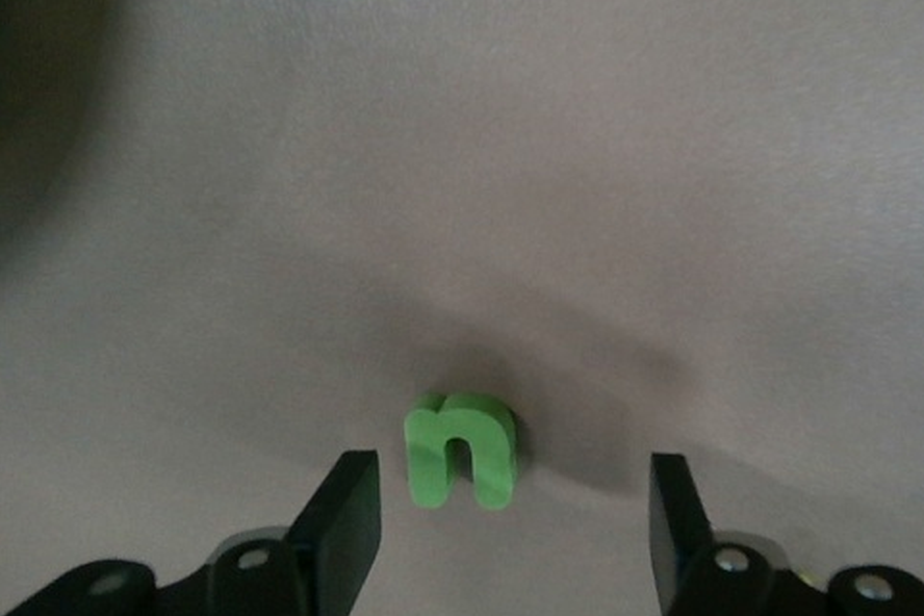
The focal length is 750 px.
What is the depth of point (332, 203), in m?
0.160
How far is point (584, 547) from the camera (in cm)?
17.1
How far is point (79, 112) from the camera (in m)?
0.160
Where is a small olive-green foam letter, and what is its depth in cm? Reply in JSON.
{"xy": [443, 418], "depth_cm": 15.8}
